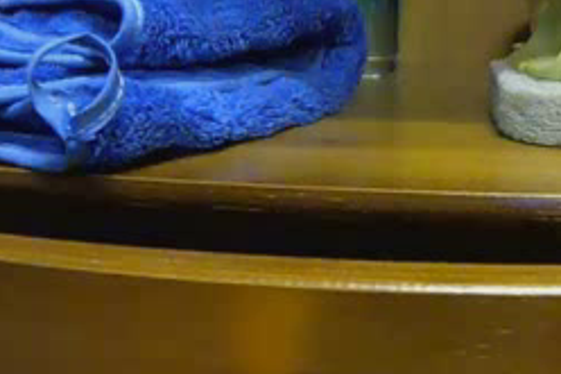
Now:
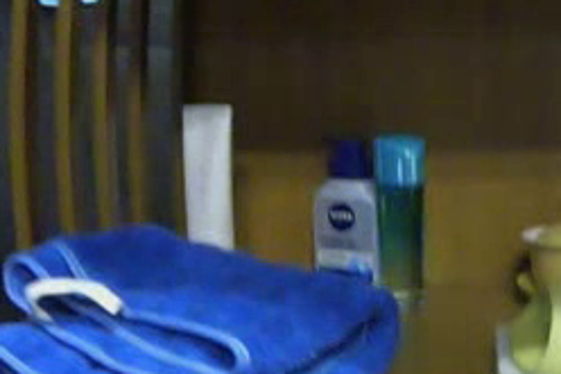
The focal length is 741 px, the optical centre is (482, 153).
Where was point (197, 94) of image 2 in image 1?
out of view
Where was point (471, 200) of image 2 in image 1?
out of view
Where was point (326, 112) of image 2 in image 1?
out of view
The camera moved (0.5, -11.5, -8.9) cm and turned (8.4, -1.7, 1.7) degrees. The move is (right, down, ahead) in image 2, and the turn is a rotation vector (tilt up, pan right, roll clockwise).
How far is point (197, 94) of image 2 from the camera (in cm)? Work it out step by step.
In image 1: out of view, so can't triangulate
Depth ≈ 61.4 cm
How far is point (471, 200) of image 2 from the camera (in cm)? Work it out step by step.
In image 1: out of view, so can't triangulate
Depth ≈ 61.0 cm
